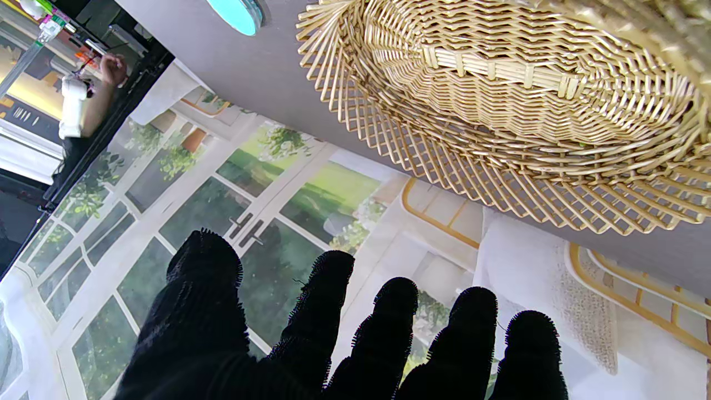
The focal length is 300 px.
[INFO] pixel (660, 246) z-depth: 0.33 m
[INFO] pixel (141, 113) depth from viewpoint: 0.86 m
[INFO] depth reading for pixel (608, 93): 0.20 m
